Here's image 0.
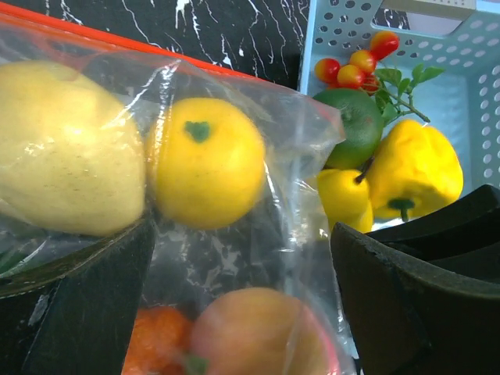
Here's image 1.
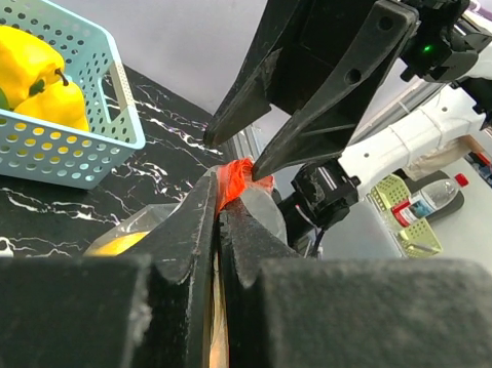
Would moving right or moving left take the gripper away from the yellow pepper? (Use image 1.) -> right
